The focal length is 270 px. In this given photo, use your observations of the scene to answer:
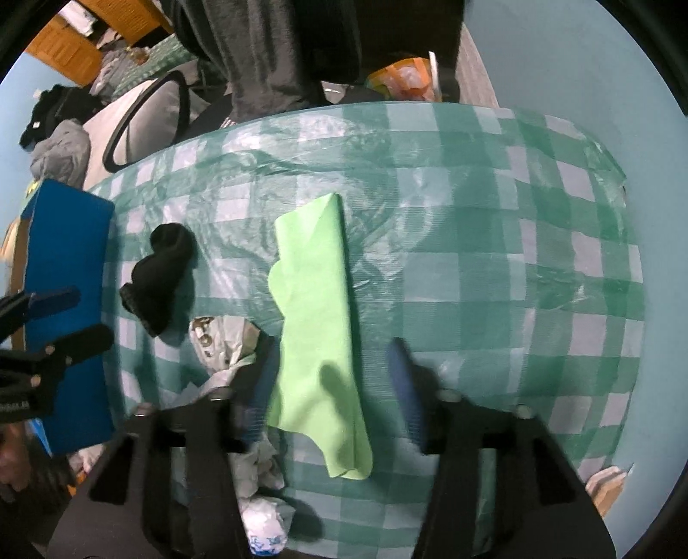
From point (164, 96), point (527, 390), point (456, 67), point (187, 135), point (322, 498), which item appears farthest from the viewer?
point (164, 96)

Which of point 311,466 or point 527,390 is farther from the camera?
point 311,466

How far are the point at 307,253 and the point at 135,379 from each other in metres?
0.226

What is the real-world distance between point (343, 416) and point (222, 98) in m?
0.717

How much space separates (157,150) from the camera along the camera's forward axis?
0.829 metres

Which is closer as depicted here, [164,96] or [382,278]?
[382,278]

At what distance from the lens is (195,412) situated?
0.220 feet

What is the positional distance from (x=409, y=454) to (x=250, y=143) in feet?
0.870

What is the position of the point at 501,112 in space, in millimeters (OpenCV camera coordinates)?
(134, -133, 149)

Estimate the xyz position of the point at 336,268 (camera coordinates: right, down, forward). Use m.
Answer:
(0.002, -0.006, 0.163)

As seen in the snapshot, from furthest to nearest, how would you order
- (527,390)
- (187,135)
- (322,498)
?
(187,135) > (322,498) > (527,390)

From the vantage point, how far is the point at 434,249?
6.11 inches

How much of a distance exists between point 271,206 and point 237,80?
0.466m

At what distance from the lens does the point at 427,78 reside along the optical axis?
519mm

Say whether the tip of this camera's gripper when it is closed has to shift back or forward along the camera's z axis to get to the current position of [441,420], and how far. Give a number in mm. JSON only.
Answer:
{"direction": "back", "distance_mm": 60}

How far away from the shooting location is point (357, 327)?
0.530ft

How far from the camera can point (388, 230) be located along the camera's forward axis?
0.536 feet

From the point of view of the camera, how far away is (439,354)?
0.148 m

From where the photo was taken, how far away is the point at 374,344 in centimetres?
15.8

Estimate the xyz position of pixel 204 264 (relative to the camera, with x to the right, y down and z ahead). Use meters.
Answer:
(-0.101, -0.011, 0.193)

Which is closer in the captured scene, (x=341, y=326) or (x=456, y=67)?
(x=341, y=326)

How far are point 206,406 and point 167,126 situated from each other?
1235 mm

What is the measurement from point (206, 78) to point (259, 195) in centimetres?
146.7

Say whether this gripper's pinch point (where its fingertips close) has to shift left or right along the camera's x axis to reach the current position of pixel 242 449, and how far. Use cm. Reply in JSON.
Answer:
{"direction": "left", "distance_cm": 2.9}

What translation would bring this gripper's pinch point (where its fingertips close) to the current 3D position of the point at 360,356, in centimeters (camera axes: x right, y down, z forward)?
(1.6, 1.1, 3.0)

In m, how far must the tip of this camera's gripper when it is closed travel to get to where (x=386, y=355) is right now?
0.042

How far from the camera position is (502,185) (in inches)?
5.78
